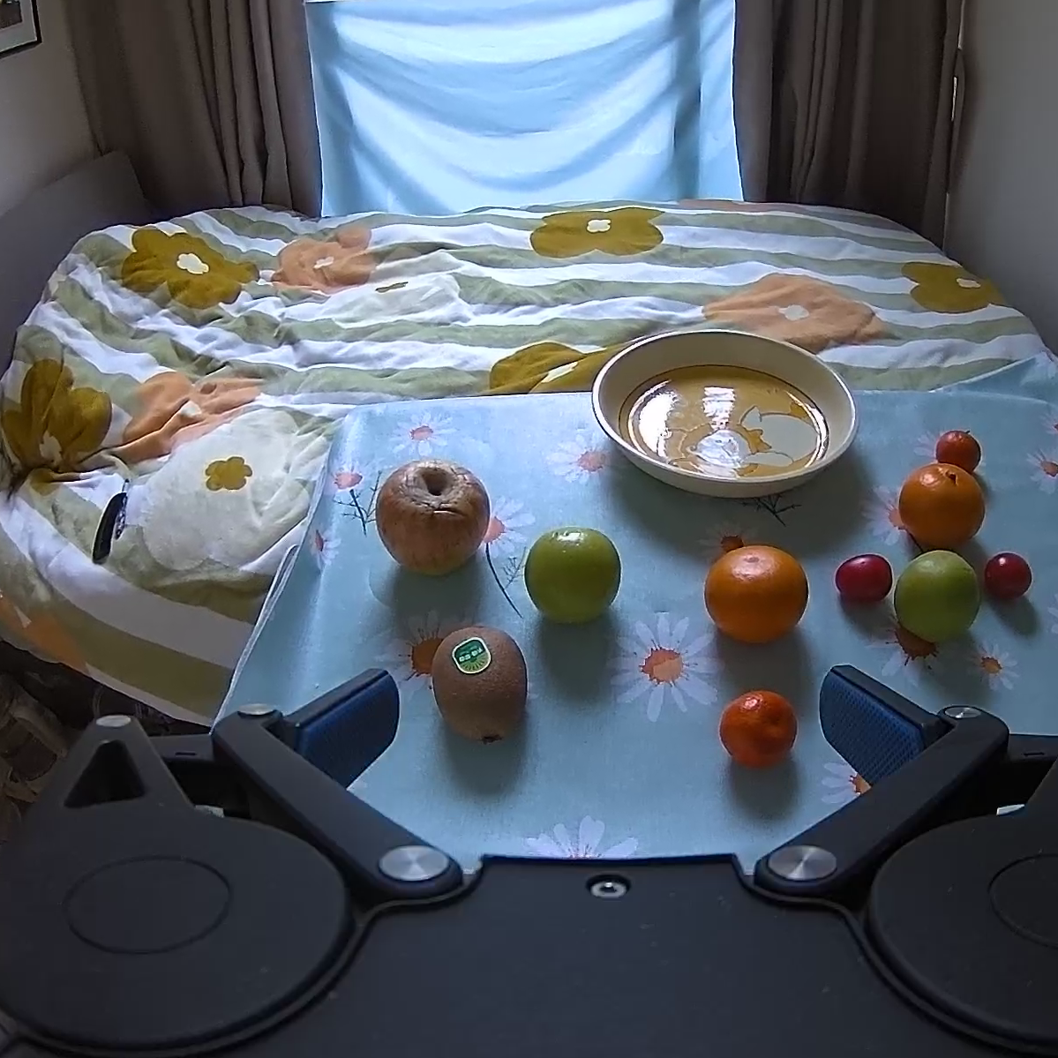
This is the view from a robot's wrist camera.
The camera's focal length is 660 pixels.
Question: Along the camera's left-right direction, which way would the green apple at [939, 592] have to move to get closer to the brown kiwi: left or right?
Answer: left

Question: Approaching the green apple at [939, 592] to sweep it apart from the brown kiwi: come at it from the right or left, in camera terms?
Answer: left

